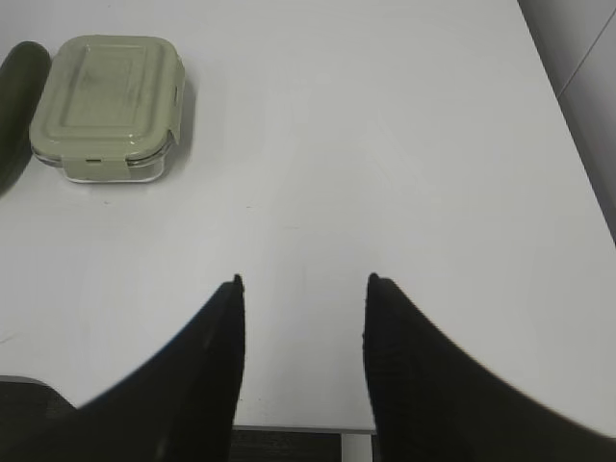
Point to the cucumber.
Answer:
(19, 107)

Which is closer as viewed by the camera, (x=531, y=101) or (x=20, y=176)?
(x=20, y=176)

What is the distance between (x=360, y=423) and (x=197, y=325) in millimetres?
253

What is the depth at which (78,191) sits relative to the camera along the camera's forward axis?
1.274 feet

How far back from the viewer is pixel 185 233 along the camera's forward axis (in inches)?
14.83

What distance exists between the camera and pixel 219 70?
0.486 metres

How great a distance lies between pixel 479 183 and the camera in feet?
1.435

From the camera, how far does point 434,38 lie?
21.82 inches

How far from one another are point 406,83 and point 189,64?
22.8 centimetres

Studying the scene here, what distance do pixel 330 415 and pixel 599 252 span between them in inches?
10.66

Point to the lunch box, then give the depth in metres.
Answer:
(107, 107), 0.361 metres

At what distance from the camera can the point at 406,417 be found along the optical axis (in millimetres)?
84

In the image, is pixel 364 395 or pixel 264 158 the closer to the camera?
pixel 364 395

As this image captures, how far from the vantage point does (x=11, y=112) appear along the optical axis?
0.381 meters

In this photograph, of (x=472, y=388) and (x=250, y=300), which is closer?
(x=472, y=388)

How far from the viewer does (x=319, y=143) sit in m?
0.445

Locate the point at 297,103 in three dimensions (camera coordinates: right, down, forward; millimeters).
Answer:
(-12, -110, 472)

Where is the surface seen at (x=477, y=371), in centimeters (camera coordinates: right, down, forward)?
(2.8, 2.6, 7.9)

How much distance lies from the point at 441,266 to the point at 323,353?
122mm
